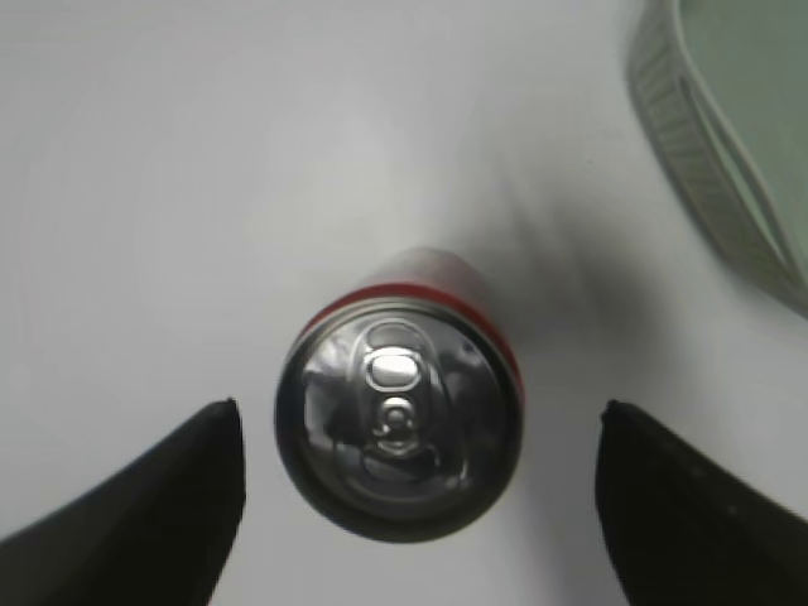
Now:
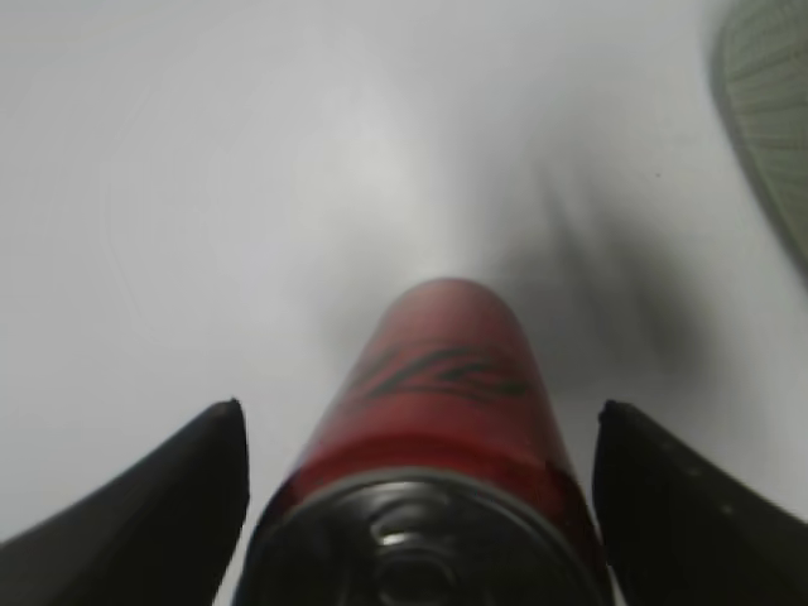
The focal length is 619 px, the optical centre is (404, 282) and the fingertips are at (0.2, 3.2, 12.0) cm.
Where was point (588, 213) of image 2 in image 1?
[536, 195]
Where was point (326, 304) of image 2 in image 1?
[324, 273]
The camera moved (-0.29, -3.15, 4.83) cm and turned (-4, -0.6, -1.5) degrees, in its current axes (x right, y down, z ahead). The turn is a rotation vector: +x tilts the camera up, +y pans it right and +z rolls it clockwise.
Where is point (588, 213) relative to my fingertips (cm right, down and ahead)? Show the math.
In image 1: (536, 195)
Lens distortion: small
With the camera's turn undone = (536, 195) rotated by (4, 0.6, 1.5) degrees = (547, 154)
Shift in y = 154 - 213 = -59 px
Pixels from centre = 154 - 282 = -128 px
Depth = (focal length * move down - pixels from centre * move ahead) / shift = (619 * (-3.15) - (-128) * 4.83) / (-59) = (-1949.85 - (-618.24)) / (-59) = -1331.61 / (-59) = 22.6 cm
Right of the camera = (x - centre x) * depth / focal length = (588 - 404) * 22.6 / 619 = 6.7 cm
Down from the camera = (y - centre y) * depth / focal length = (213 - 282) * 22.6 / 619 = -2.5 cm
Offset = (right, down, depth) - fingertips = (6.7, -2.5, 22.6) - (0.2, 3.2, 12.0) = (6.5, -5.7, 10.6) cm
Is that point where the fingertips would close? no
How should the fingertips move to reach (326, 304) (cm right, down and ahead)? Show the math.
In image 1: (324, 273)
Lens distortion: small
With the camera's turn undone = (324, 273) rotated by (4, 0.6, 1.5) degrees = (331, 228)
Shift in y = 228 - 304 = -76 px
Pixels from centre = 228 - 282 = -54 px
Depth = (focal length * move down - pixels from centre * move ahead) / shift = (619 * (-3.15) - (-54) * 4.83) / (-76) = (-1949.85 - (-260.82)) / (-76) = -1689.03 / (-76) = 22.2 cm
Right of the camera = (x - centre x) * depth / focal length = (326 - 404) * 22.2 / 619 = -2.8 cm
Down from the camera = (y - centre y) * depth / focal length = (304 - 282) * 22.2 / 619 = 0.8 cm
Offset = (right, down, depth) - fingertips = (-2.8, 0.8, 22.2) - (0.2, 3.2, 12.0) = (-3.0, -2.4, 10.2) cm
Is that point where the fingertips would close? no
